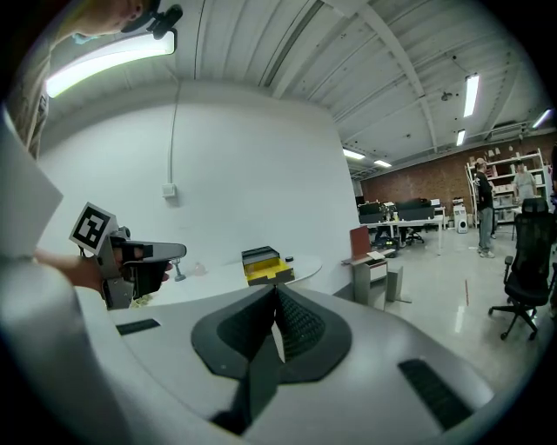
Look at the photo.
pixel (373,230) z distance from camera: 364.7 cm.
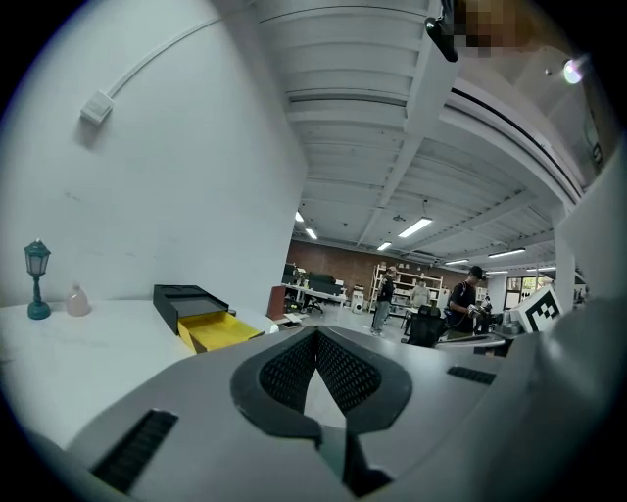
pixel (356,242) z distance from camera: 496.2 cm.
